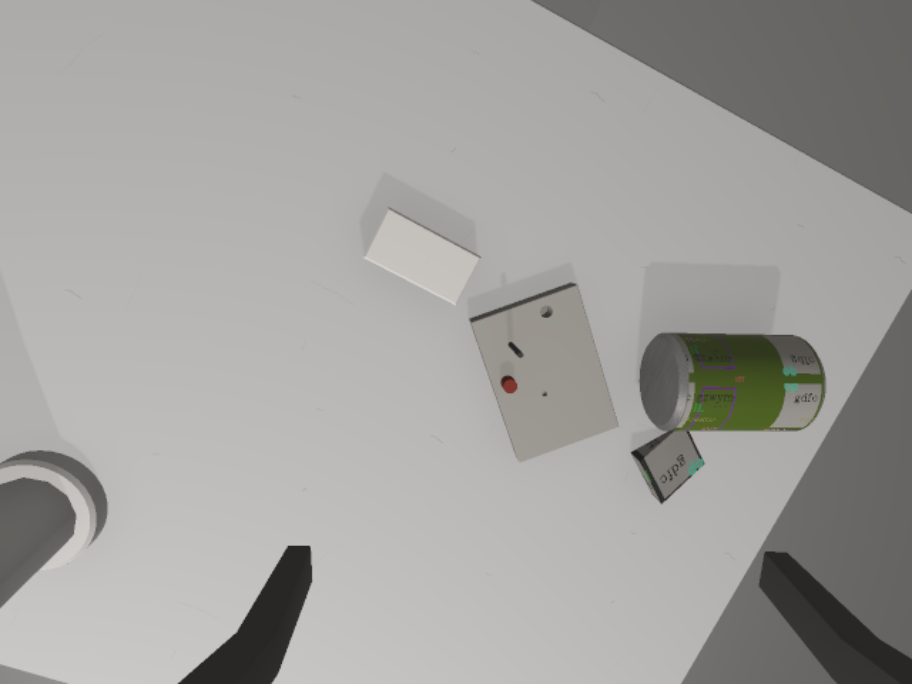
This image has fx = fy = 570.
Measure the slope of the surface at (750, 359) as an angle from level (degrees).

41

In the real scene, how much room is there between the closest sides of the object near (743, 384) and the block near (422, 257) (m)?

0.148

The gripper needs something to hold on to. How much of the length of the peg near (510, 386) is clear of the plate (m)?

0.012

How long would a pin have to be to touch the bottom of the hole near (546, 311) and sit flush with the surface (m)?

0.016

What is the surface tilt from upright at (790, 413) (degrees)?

67

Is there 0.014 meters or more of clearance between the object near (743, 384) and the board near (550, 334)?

Yes.

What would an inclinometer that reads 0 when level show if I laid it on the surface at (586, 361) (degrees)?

0

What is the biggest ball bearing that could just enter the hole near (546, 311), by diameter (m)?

0.010

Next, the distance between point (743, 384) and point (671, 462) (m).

0.107

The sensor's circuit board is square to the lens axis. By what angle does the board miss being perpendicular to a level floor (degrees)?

77

